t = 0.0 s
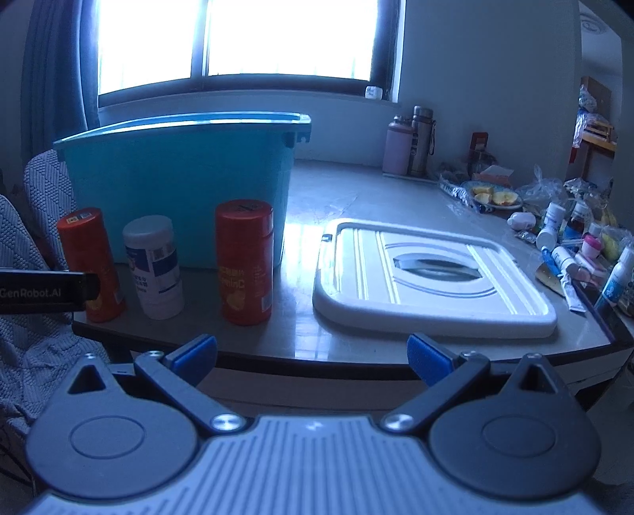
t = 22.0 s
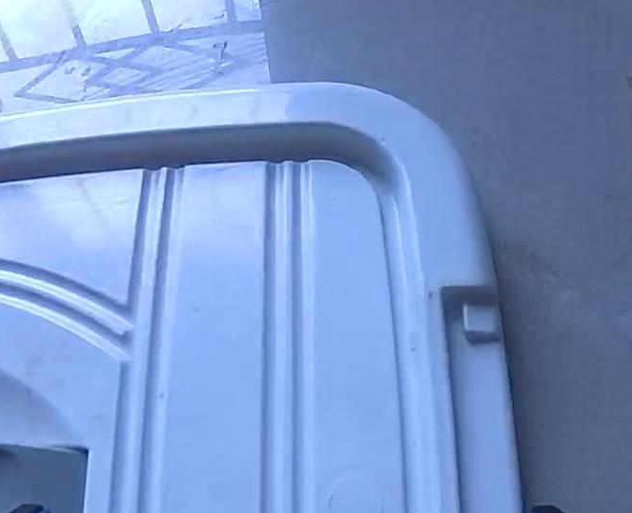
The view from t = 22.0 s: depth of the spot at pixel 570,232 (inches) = 8
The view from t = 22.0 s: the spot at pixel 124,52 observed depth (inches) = 10
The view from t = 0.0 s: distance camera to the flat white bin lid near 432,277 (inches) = 14
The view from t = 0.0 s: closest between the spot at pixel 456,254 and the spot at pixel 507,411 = spot at pixel 507,411
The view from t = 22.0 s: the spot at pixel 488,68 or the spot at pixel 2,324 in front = spot at pixel 2,324
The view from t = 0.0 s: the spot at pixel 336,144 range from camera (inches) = 38
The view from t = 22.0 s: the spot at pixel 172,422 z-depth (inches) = 6
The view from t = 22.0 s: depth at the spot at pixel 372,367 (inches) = 6
